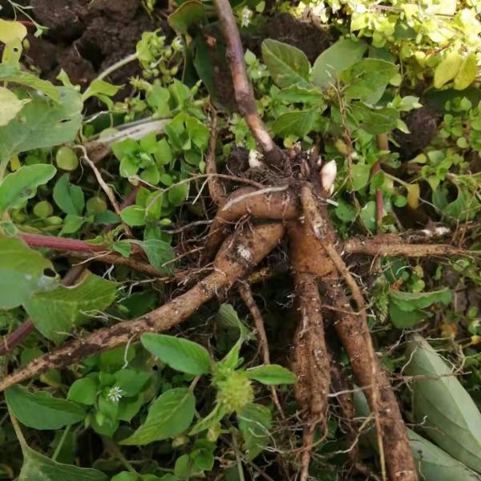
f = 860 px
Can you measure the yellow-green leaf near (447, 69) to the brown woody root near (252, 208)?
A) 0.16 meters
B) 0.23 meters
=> A
